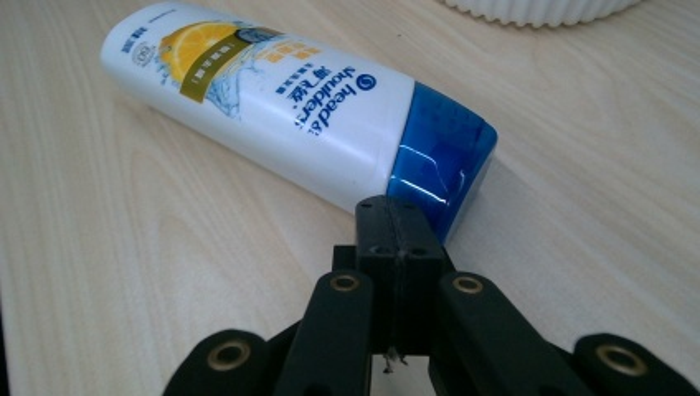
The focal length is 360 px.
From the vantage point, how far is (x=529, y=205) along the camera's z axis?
129mm

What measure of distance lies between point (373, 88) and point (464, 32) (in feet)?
0.276

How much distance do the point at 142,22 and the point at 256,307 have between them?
132 mm

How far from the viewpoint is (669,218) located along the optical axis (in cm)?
11.9

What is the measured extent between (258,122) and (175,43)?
56mm

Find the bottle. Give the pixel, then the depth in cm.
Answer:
(273,91), 12.7 cm

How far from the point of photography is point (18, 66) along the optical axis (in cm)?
21.6

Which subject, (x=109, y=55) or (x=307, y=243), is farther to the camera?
(x=109, y=55)

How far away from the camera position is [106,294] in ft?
0.447

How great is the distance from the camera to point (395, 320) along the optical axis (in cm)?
7.6

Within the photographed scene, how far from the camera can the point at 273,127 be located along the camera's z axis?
0.126 meters

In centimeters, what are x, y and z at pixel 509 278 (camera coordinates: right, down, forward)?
(5.3, 2.7, 11.8)

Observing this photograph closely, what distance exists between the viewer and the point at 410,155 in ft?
0.369

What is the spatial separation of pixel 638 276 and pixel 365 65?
0.373 feet

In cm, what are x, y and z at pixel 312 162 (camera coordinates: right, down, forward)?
(-1.3, -1.2, 12.4)

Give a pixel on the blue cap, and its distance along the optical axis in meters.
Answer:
(443, 149), 0.111 meters

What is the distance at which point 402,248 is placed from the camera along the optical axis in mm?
75

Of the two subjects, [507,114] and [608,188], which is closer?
[608,188]
